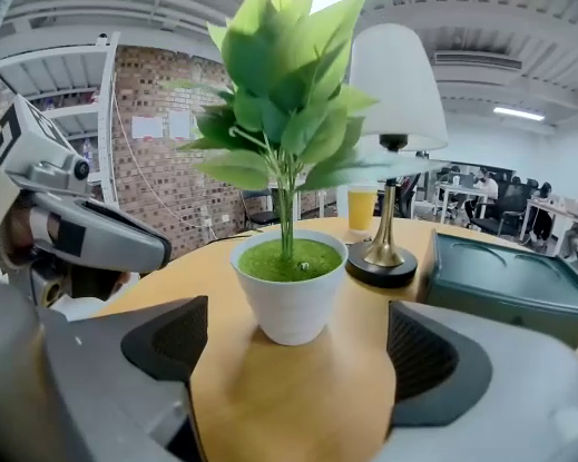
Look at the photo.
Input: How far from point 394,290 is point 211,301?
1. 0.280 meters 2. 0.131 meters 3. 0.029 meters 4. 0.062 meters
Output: 1
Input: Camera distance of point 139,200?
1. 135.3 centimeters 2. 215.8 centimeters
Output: 1
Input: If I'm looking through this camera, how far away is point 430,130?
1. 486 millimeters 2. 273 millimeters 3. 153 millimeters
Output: 3
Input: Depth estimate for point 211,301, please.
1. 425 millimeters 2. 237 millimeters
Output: 2
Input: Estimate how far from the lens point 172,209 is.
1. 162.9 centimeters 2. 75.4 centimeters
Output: 1
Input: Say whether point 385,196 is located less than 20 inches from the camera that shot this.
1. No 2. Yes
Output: 2
